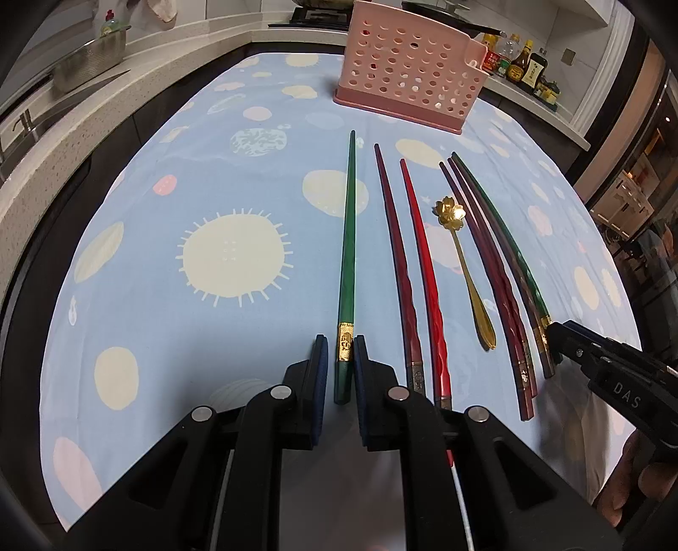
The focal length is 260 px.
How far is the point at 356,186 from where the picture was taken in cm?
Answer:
19.0 cm, roughly.
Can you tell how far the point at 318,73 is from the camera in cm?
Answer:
It's roughly 33.7 cm from the lens.
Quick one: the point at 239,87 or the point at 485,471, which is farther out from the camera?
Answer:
Probably the point at 239,87.
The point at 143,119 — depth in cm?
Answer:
It's about 23.5 cm away.
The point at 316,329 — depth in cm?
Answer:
About 12.9 cm from the camera.
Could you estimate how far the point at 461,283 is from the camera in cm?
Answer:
Around 16.0 cm.
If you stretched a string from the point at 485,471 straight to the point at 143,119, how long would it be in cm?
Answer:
Just about 44.8 cm.
